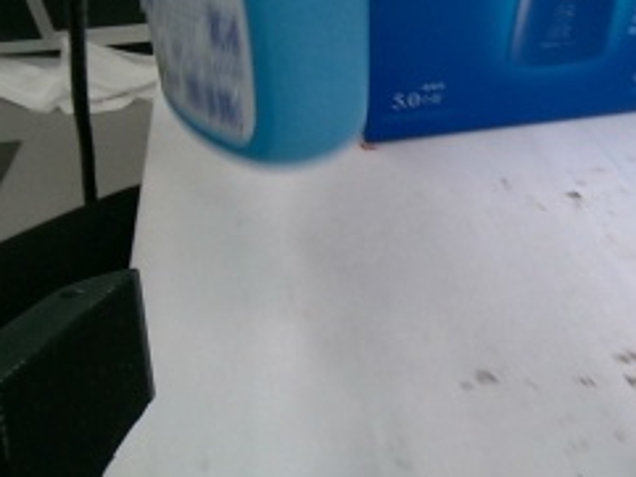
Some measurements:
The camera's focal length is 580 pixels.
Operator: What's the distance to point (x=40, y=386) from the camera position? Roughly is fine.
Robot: Around 0.07 m.
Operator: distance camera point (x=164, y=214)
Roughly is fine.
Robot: It's 0.35 m away.
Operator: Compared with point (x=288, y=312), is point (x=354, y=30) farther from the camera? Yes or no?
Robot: No.
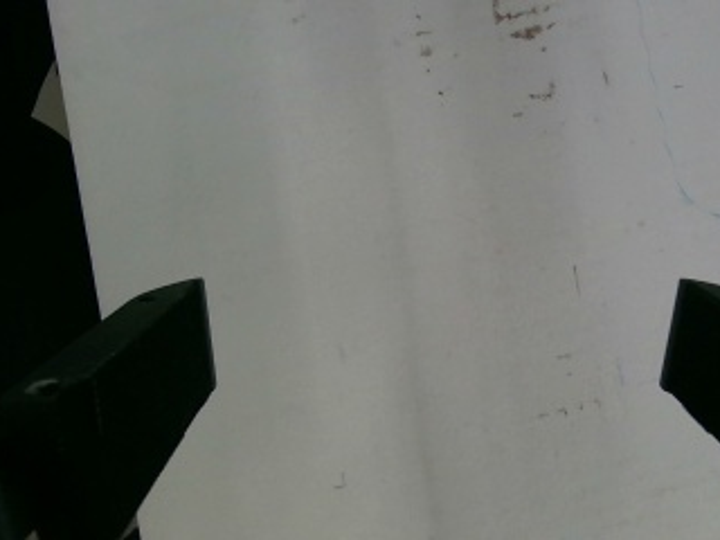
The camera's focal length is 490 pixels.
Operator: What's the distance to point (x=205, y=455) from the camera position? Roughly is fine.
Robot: Around 0.25 m.
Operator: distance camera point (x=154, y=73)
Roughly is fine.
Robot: It's 0.25 m away.
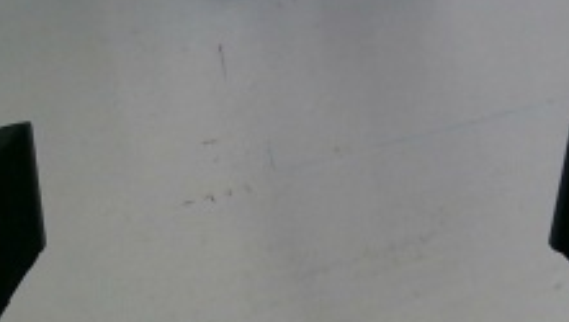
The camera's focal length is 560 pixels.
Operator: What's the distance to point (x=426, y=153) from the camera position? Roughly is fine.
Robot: Around 0.29 m.
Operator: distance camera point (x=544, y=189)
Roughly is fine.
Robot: It's 0.30 m away.
